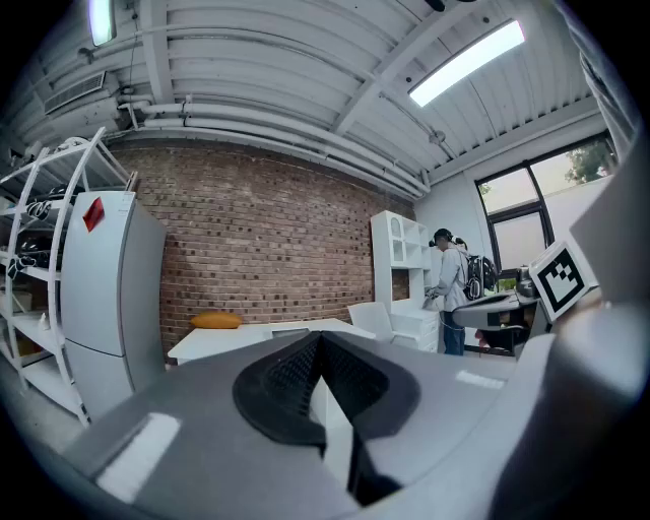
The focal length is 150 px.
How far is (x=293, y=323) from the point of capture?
4.283 ft

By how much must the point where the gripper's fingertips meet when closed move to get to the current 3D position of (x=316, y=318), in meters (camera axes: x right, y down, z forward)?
(-0.066, 0.553, 1.358)

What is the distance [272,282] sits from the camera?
1330 mm

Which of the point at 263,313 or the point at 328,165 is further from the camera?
the point at 328,165

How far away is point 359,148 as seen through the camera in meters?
1.531

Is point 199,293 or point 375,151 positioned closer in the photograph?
point 199,293

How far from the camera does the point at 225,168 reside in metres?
1.263

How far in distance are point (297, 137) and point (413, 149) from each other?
1837 millimetres

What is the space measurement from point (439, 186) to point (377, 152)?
4.651 ft

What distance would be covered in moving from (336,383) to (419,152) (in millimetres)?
3029

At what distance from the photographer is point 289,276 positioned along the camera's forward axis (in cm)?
141.2

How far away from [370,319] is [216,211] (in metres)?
1.736

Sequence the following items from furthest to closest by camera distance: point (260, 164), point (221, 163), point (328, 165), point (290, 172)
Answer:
point (328, 165) > point (290, 172) > point (260, 164) > point (221, 163)

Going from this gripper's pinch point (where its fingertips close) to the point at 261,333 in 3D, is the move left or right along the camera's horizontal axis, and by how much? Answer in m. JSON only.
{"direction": "left", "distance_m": 0.439}

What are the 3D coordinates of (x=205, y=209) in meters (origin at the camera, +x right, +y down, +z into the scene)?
(-1.035, -0.429, 1.138)

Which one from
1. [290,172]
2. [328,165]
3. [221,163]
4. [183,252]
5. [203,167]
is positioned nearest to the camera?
[183,252]

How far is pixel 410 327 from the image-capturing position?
1.292 m

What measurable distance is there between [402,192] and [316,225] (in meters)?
1.838

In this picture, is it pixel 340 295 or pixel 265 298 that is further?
pixel 340 295

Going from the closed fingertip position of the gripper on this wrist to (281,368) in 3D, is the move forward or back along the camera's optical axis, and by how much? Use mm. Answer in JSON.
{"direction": "back", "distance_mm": 45}

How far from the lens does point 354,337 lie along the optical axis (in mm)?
95

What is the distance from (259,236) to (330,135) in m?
1.281

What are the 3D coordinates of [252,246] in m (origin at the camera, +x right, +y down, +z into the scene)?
(-0.622, -0.104, 1.295)

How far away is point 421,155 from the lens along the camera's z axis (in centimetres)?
200.3

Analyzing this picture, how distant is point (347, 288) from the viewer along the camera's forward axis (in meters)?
1.695

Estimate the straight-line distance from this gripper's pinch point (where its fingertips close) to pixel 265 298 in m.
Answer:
1.310

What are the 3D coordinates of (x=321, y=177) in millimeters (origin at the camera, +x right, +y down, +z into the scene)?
(-9, -1010, 1784)
